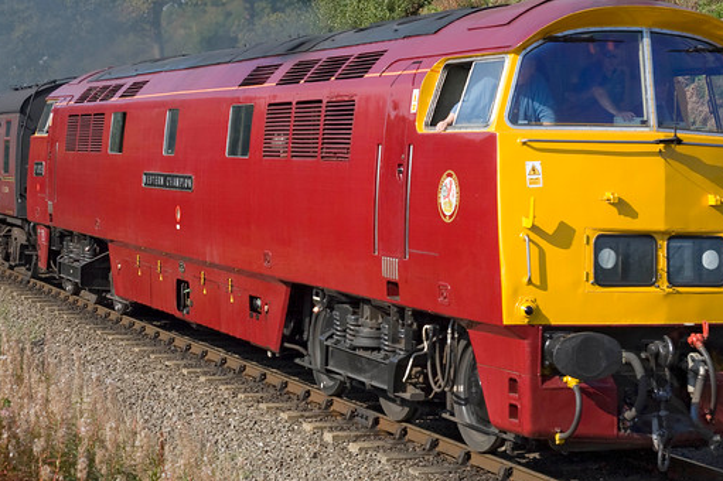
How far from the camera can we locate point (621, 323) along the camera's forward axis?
24.6 feet

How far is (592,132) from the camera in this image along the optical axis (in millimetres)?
7540

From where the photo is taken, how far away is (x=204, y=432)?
9.99 metres

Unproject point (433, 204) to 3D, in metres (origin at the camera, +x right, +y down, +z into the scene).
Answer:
(0.54, -0.27, 8.22)

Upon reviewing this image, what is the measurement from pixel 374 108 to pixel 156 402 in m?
3.99

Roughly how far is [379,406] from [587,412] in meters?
3.60

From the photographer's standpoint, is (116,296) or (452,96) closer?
(452,96)

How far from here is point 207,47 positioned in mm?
41563

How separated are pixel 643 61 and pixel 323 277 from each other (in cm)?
354

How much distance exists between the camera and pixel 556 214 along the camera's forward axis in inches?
291

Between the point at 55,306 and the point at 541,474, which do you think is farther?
the point at 55,306

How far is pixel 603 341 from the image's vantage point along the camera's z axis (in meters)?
7.28

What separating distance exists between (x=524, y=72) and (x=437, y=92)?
0.92m

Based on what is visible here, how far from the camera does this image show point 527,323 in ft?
23.9

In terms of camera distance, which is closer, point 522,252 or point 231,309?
point 522,252

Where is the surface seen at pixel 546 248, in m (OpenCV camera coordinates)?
(1.25, 0.05, 7.38)

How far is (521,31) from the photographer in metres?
7.84

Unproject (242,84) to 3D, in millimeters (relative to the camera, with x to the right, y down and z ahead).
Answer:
(-1286, -1691, 11712)

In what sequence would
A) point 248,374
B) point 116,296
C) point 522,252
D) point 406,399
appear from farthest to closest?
point 116,296
point 248,374
point 406,399
point 522,252

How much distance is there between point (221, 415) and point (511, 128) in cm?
460

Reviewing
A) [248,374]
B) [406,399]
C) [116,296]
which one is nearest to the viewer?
[406,399]

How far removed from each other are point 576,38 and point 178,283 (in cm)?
738

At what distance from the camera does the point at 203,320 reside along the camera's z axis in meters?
13.1
